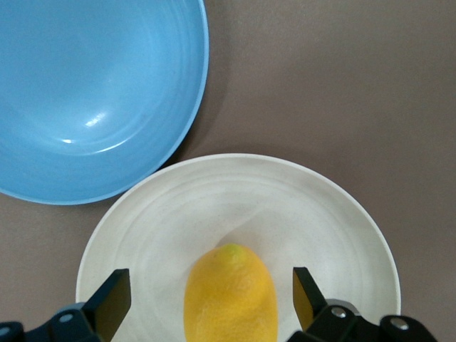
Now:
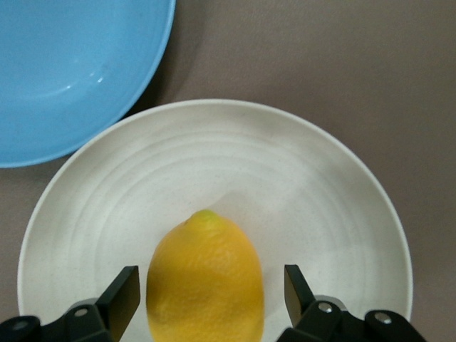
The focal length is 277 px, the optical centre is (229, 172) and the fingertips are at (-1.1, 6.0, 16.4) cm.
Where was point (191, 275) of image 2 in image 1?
[221, 299]
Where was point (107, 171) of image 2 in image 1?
[145, 204]
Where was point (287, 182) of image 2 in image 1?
[297, 214]
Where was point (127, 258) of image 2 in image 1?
[160, 275]
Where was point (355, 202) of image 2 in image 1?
[354, 232]
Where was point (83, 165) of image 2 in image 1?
[128, 202]
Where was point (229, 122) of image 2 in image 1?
[250, 167]
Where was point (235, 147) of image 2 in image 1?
[254, 185]
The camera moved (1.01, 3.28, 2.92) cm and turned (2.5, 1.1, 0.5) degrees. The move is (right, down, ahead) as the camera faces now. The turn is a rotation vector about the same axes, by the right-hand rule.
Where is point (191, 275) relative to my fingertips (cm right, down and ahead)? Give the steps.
In image 1: (221, 299)
Lens distortion: small
With the camera's turn undone = (221, 299) rotated by (-2.5, -1.1, -0.5) degrees = (217, 314)
Disparity in y = 314 - 275 = 39 px
Pixels from centre = 314 - 172 = 142 px
Depth = (focal length * move down - pixels from centre * move ahead) / disparity = (277 * 3.28 - 142 * 2.92) / 39 = (908.56 - 414.64) / 39 = 493.92 / 39 = 12.7 cm
Right of the camera = (x - centre x) * depth / focal length = (191 - 229) * 12.7 / 277 = -1.7 cm
Down from the camera = (y - centre y) * depth / focal length = (275 - 172) * 12.7 / 277 = 4.7 cm
Offset = (right, down, depth) - fingertips = (-1.7, 4.7, 12.7) - (-1.1, 6.0, 16.4) = (-0.6, -1.3, -3.7) cm
Between the fingers? maybe
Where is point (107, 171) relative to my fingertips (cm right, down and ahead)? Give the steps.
In image 1: (145, 204)
Lens distortion: small
With the camera's turn undone = (145, 204) rotated by (-2.5, -1.1, -0.5) degrees = (139, 217)
Disparity in y = 217 - 171 = 46 px
Pixels from centre = 217 - 172 = 45 px
Depth = (focal length * move down - pixels from centre * move ahead) / disparity = (277 * 3.28 - 45 * 2.92) / 46 = (908.56 - 131.4) / 46 = 777.16 / 46 = 16.9 cm
Right of the camera = (x - centre x) * depth / focal length = (107 - 229) * 16.9 / 277 = -7.4 cm
Down from the camera = (y - centre y) * depth / focal length = (171 - 172) * 16.9 / 277 = -0.1 cm
Offset = (right, down, depth) - fingertips = (-7.4, -0.1, 16.9) - (-1.1, 6.0, 16.4) = (-6.3, -6.1, 0.5) cm
Between the fingers? no
